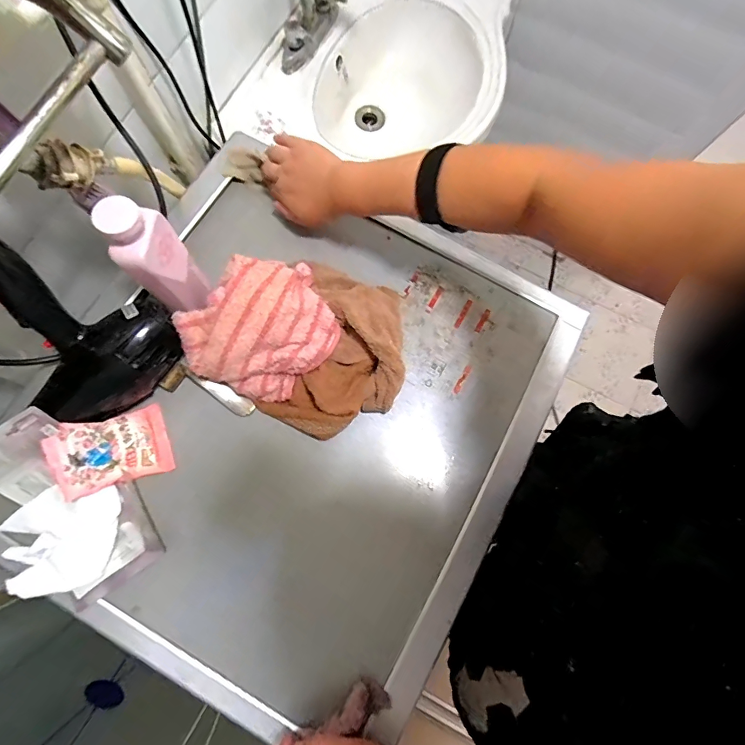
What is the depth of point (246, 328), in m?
0.424
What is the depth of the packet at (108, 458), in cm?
45.0
